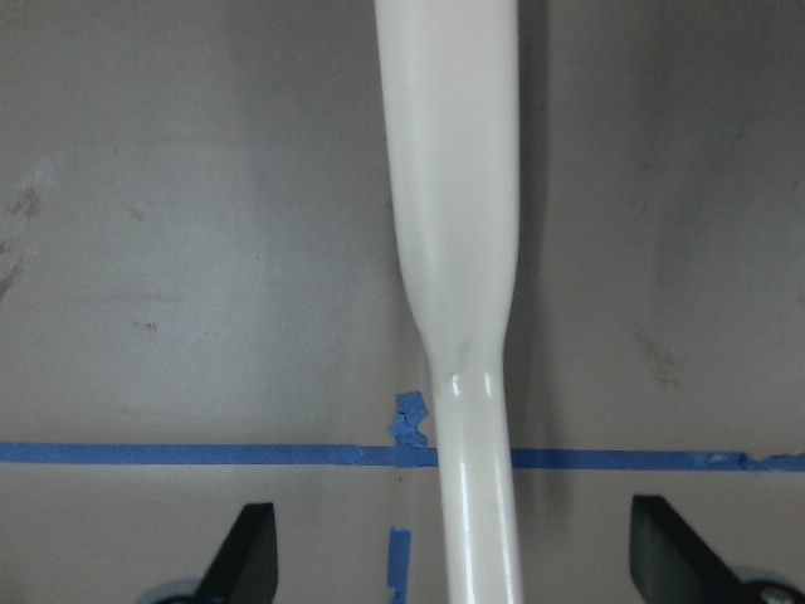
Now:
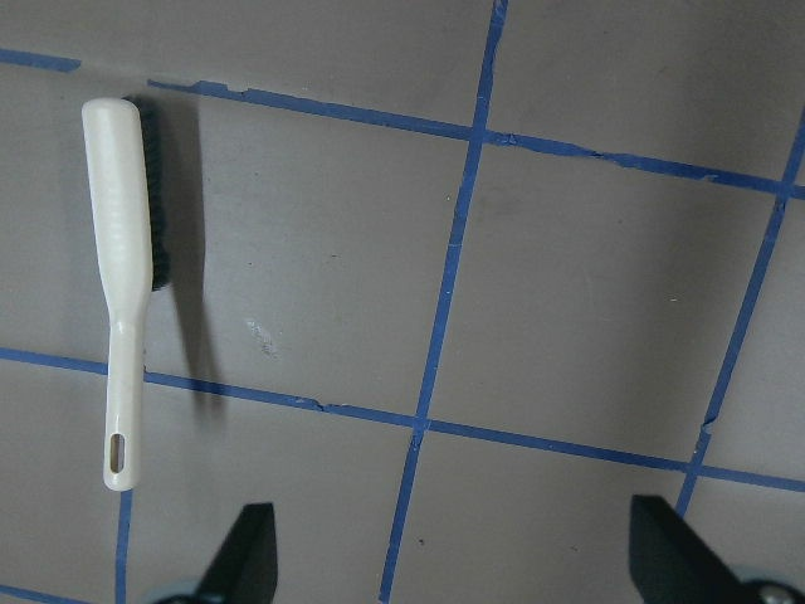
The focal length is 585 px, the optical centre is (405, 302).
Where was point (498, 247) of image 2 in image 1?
out of view
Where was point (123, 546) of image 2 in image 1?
out of view
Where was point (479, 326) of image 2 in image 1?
out of view
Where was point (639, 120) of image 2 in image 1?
out of view
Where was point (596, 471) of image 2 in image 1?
out of view
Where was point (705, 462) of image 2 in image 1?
out of view
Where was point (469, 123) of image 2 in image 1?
out of view
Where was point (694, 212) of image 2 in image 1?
out of view
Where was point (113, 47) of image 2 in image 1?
out of view
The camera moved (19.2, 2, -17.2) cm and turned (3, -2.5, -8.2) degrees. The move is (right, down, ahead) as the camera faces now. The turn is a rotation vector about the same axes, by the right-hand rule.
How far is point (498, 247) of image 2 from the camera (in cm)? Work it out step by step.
Match in image 1: out of view, so can't triangulate
Depth: about 46.2 cm
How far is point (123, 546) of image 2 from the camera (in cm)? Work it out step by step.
Match in image 1: out of view, so can't triangulate
Depth: about 54.1 cm
